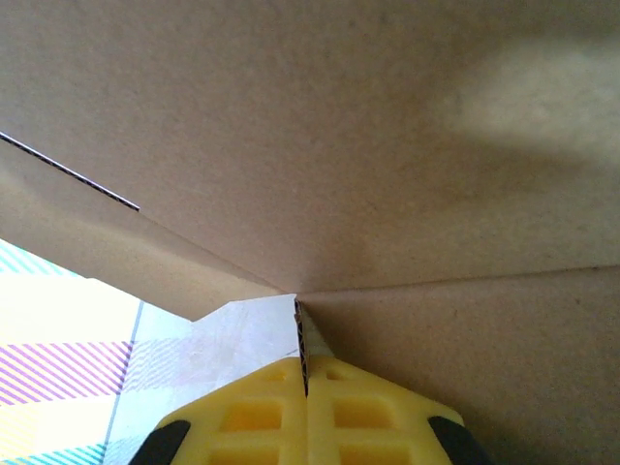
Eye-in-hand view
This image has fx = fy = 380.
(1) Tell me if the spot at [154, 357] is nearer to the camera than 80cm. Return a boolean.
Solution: true
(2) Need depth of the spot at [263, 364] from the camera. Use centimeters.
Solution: 21.5
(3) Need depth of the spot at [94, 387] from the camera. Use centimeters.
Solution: 47.9
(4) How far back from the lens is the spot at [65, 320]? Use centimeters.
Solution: 42.3
